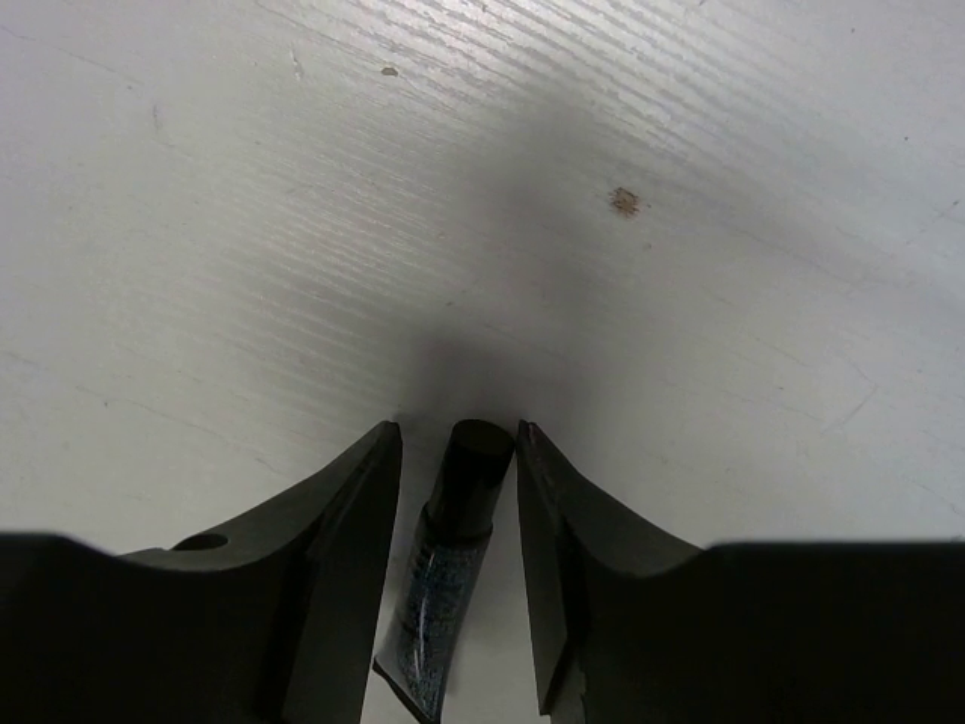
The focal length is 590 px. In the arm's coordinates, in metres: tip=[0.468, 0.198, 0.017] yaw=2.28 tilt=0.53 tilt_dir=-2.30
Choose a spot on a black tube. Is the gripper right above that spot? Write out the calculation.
Black tube: at (454, 531)
Where the gripper would land: (458, 436)
Offset right in the image ≈ 0.001 m
Offset up in the image ≈ -0.018 m
Image right, in the arm's axes = (cos(yaw), sin(yaw)) = (cos(2.28), sin(2.28)) = (-0.651, 0.759)
Image up, in the arm's axes = (-sin(yaw), cos(yaw)) = (-0.759, -0.651)
Move = offset right × image right + offset up × image up = 0.001 × (-0.651, 0.759) + (-0.018) × (-0.759, -0.651) = (0.013, 0.012) m
Goal = tip + move = (0.468, 0.198) + (0.013, 0.012) = (0.481, 0.210) m
Length of the move = √(0.013² + 0.012²) = 0.018 m
Lined up (within 0.02 m)? 0.018 < 0.02, so yes
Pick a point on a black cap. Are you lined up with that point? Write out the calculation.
Black cap: at (477, 459)
Where the gripper would land: (458, 436)
Offset right in the image ≈ 0.006 m
Offset up in the image ≈ 0.003 m
Image right, in the arm's axes = (cos(yaw), sin(yaw)) = (cos(2.28), sin(2.28)) = (-0.651, 0.759)
Image up, in the arm's axes = (-sin(yaw), cos(yaw)) = (-0.759, -0.651)
Move = offset right × image right + offset up × image up = 0.006 × (-0.651, 0.759) + 0.003 × (-0.759, -0.651) = (-0.006, 0.003) m
Goal = tip + move = (0.468, 0.198) + (-0.006, 0.003) = (0.462, 0.201) m
Length of the move = √((-0.006)² + 0.003²) = 0.007 m
Lined up (within 0.02 m)? 0.007 < 0.02, so yes
